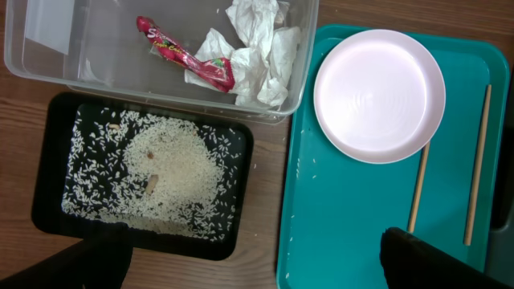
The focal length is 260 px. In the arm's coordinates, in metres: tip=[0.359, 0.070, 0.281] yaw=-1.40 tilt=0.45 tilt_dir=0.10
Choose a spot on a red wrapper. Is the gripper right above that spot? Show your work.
Red wrapper: at (213, 69)
Spot straight below the gripper: (250, 167)
Gap right in the image ≈ -0.050 m
Gap up in the image ≈ 0.131 m
Image right, in the arm's axes = (cos(yaw), sin(yaw)) = (cos(-1.40), sin(-1.40)) = (0.170, -0.985)
Image up, in the arm's axes = (-sin(yaw), cos(yaw)) = (0.985, 0.170)
Move = gap right × image right + gap up × image up = -0.050 × (0.170, -0.985) + 0.131 × (0.985, 0.170) = (0.121, 0.072) m
Goal = tip + move = (0.359, 0.070) + (0.121, 0.072) = (0.480, 0.142) m
Length of the move = √(0.121² + 0.072²) = 0.141 m
Lined up (within 0.02 m)? 0.141 ≥ 0.02, so no
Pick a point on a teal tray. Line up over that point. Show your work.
Teal tray: at (343, 205)
Spot straight below the gripper: (250, 167)
Gap right in the image ≈ 0.139 m
Gap up in the image ≈ -0.054 m
Image right, in the arm's axes = (cos(yaw), sin(yaw)) = (cos(-1.40), sin(-1.40)) = (0.170, -0.985)
Image up, in the arm's axes = (-sin(yaw), cos(yaw)) = (0.985, 0.170)
Move = gap right × image right + gap up × image up = 0.139 × (0.170, -0.985) + (-0.054) × (0.985, 0.170) = (-0.030, -0.146) m
Goal = tip + move = (0.359, 0.070) + (-0.030, -0.146) = (0.329, -0.076) m
Length of the move = √((-0.030)² + (-0.146)²) = 0.149 m
Lined up to begin with (within 0.02 m)? 0.149 ≥ 0.02, so no
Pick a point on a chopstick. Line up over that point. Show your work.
Chopstick: at (479, 157)
Spot straight below the gripper: (250, 167)
Gap right in the image ≈ 0.342 m
Gap up in the image ≈ 0.018 m
Image right, in the arm's axes = (cos(yaw), sin(yaw)) = (cos(-1.40), sin(-1.40)) = (0.170, -0.985)
Image up, in the arm's axes = (-sin(yaw), cos(yaw)) = (0.985, 0.170)
Move = gap right × image right + gap up × image up = 0.342 × (0.170, -0.985) + 0.018 × (0.985, 0.170) = (0.076, -0.334) m
Goal = tip + move = (0.359, 0.070) + (0.076, -0.334) = (0.435, -0.264) m
Length of the move = √(0.076² + (-0.334)²) = 0.343 m
Lined up to begin with (within 0.02 m)? 0.343 ≥ 0.02, so no
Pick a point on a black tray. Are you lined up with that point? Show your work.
Black tray: at (54, 221)
Spot straight below the gripper: (250, 167)
Gap right in the image ≈ -0.280 m
Gap up in the image ≈ -0.082 m
Image right, in the arm's axes = (cos(yaw), sin(yaw)) = (cos(-1.40), sin(-1.40)) = (0.170, -0.985)
Image up, in the arm's axes = (-sin(yaw), cos(yaw)) = (0.985, 0.170)
Move = gap right × image right + gap up × image up = -0.280 × (0.170, -0.985) + (-0.082) × (0.985, 0.170) = (-0.128, 0.262) m
Goal = tip + move = (0.359, 0.070) + (-0.128, 0.262) = (0.231, 0.332) m
Length of the move = √((-0.128)² + 0.262²) = 0.292 m
Lined up (within 0.02 m)? 0.292 ≥ 0.02, so no
